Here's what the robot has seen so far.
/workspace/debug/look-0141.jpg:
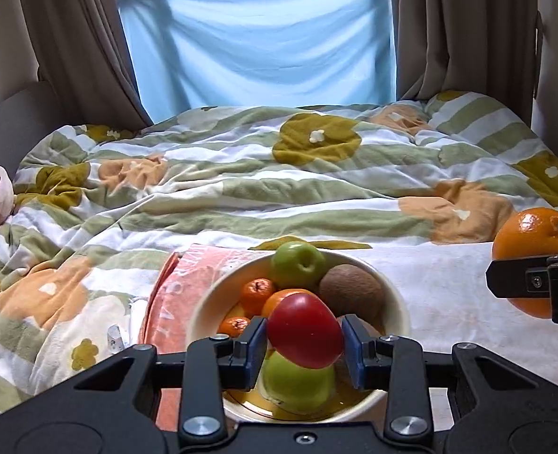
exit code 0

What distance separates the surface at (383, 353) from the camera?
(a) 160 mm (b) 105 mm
b
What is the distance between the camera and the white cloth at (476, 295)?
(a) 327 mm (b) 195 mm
a
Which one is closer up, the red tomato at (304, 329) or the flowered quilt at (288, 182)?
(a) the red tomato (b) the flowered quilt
a
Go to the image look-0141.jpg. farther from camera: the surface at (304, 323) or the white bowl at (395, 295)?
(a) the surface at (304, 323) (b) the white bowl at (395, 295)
b
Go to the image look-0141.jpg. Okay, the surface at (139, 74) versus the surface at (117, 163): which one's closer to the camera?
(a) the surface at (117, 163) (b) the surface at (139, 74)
a
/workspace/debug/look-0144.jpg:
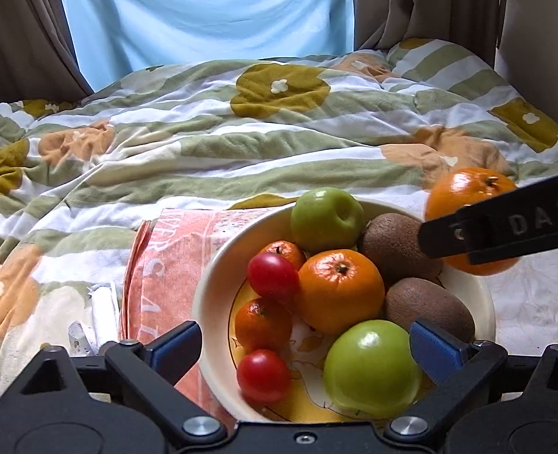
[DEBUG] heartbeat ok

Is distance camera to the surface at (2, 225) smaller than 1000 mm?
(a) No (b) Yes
b
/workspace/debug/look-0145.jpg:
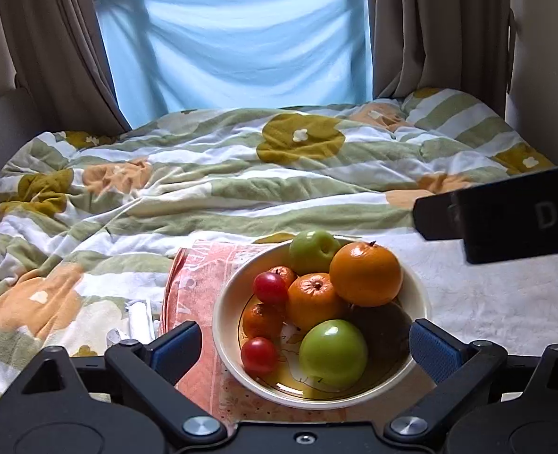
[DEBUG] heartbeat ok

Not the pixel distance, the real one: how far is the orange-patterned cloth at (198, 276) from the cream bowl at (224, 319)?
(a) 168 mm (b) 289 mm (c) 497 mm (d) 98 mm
d
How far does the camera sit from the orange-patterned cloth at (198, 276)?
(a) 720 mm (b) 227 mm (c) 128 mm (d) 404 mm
d
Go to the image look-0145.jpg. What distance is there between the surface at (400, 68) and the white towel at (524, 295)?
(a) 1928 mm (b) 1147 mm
b
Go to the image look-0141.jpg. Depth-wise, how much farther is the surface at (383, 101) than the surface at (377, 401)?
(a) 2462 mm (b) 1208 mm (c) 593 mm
b
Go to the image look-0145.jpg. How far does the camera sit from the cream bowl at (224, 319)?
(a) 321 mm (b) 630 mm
a
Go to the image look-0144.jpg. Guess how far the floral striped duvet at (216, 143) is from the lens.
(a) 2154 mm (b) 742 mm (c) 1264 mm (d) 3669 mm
b
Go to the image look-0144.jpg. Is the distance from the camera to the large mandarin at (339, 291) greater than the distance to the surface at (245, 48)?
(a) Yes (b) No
b
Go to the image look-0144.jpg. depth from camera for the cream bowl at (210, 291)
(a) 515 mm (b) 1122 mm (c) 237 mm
c
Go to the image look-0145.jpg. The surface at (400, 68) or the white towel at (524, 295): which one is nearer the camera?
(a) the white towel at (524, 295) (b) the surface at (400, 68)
a
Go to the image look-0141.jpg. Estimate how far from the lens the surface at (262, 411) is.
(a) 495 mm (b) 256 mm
b
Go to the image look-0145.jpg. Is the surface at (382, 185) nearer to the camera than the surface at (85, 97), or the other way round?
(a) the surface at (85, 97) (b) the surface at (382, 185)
b
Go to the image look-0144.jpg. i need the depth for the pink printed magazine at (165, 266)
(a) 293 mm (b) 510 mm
a
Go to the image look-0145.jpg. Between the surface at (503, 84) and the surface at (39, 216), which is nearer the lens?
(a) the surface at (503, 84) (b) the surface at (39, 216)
b
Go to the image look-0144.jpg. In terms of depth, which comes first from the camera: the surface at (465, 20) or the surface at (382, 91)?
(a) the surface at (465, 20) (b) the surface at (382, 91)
b
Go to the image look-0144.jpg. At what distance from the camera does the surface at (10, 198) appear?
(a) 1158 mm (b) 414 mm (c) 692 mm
c
